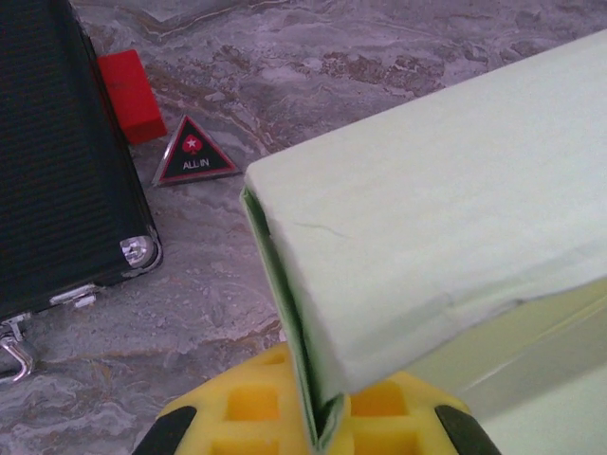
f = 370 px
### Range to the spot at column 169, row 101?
0.306 m

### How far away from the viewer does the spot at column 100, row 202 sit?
0.219 m

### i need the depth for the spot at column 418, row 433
0.056 m

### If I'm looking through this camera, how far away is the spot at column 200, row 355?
0.272 m

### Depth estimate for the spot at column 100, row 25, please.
0.310 m

